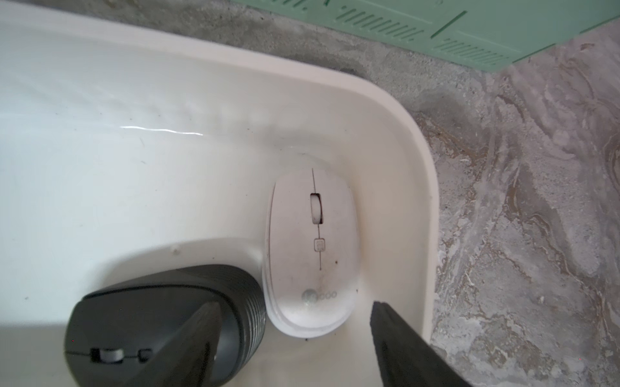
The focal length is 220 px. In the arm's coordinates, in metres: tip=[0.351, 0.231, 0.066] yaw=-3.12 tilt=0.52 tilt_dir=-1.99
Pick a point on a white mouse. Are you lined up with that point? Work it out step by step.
White mouse: pixel (311, 268)
Going straight down, the gripper lands at: (288, 290)
Error right in the image ~ 0.013 m
Error up in the image ~ 0.011 m
Image right, in the arm's axes = (cos(yaw), sin(yaw)) = (cos(-3.12), sin(-3.12)) = (-1.000, -0.022)
Image up, in the arm's axes = (-sin(yaw), cos(yaw)) = (0.022, -1.000)
Move = error right * image right + error up * image up = 0.013 * (-1.000, -0.022) + 0.011 * (0.022, -1.000) = (-0.013, -0.011) m
Target = tip + move = (0.351, 0.231) + (-0.013, -0.011) = (0.338, 0.220) m
Distance to move = sqrt((-0.013)**2 + (-0.011)**2) = 0.017 m
Lined up (within 0.02 m)? 0.017 < 0.02, so yes
